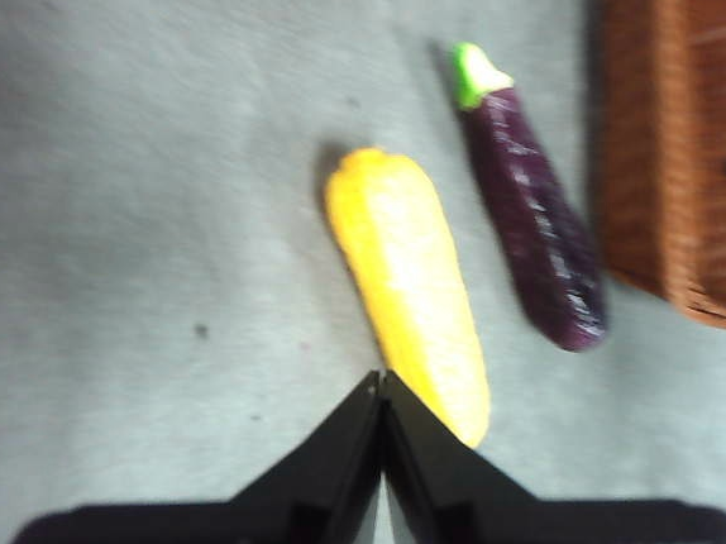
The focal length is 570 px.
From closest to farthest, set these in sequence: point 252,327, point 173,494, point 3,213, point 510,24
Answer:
1. point 3,213
2. point 173,494
3. point 252,327
4. point 510,24

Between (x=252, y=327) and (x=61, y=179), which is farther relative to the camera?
(x=252, y=327)

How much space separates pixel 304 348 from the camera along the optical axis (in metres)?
0.231

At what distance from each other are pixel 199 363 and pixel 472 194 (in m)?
0.172

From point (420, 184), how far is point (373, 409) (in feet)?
0.444

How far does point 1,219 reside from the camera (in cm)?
17.0

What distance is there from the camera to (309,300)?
23.4cm

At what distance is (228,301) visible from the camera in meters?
0.211

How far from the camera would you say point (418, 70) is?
287 mm

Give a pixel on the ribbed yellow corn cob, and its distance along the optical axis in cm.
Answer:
(406, 290), 22.5 cm

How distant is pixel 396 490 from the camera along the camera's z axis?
10.2 cm

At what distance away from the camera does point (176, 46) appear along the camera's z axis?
0.683 feet

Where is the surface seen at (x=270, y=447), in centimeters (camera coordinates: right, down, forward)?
(-3.5, 6.6, 21.7)

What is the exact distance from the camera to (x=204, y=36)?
215 mm

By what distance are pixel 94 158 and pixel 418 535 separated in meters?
0.158

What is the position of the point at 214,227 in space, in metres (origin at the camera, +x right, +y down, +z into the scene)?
(-0.054, -0.016, 0.210)

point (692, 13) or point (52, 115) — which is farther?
point (692, 13)

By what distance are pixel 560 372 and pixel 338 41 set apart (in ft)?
0.742
